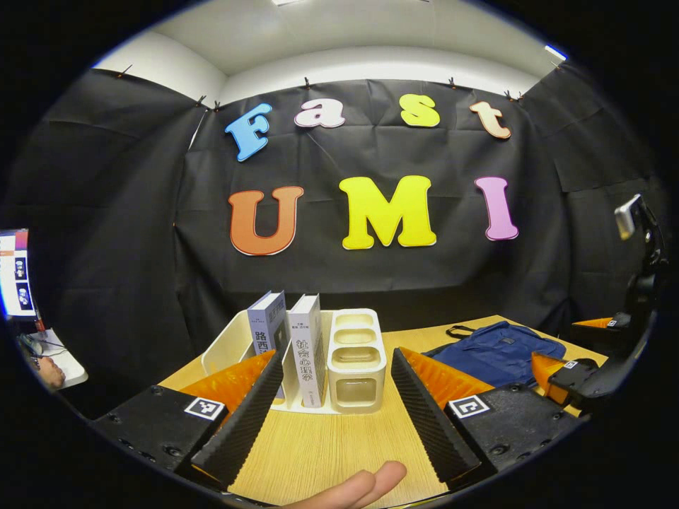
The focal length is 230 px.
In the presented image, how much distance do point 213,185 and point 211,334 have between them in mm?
683

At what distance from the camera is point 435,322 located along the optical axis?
0.76 metres

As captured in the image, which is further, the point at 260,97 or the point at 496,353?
the point at 260,97

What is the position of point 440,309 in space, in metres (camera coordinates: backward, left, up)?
(-0.752, -0.371, -0.230)

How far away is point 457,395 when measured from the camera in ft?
0.24

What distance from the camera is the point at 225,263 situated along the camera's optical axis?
0.77 metres

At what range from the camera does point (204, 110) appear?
2.628 feet

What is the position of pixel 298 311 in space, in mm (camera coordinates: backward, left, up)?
(-326, 61, -97)

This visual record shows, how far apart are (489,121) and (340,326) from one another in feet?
3.52

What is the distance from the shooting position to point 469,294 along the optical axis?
742 millimetres

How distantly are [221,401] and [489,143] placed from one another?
1.09m

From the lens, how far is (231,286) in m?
0.77

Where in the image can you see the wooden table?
(330, 445)

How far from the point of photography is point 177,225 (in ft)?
2.49

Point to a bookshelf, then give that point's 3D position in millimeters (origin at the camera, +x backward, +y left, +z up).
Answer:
(355, 360), at (-343, -27, -204)

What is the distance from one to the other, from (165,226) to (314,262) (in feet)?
2.07

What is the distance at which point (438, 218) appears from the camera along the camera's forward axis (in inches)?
29.16

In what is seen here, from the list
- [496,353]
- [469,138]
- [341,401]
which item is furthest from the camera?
[469,138]
